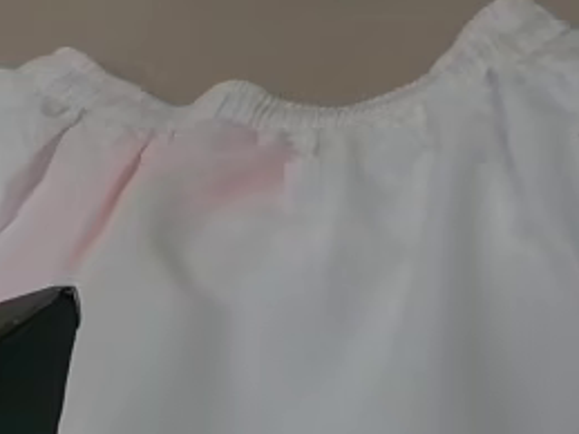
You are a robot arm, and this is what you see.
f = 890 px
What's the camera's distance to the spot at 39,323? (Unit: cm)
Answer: Approximately 9cm.
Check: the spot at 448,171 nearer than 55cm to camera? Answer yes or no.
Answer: Yes.
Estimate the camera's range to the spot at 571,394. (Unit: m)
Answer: Approximately 0.23m.
